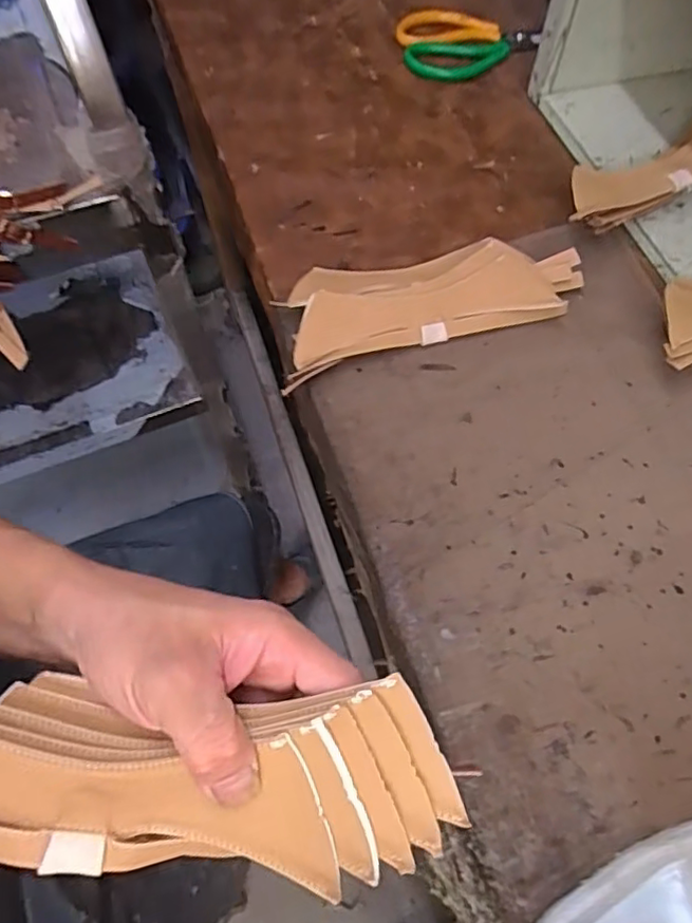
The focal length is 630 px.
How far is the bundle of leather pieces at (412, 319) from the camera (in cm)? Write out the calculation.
Edge pixels: (293, 340), (580, 258)
Physical size ≈ 22.2 cm
Size in pixels = sqrt((580 - 293)^2 + (340 - 258)^2) = 298 px
Depth = focal length * physical size / size in pixels = 630 * 22.2 / 298 = 46.9 cm
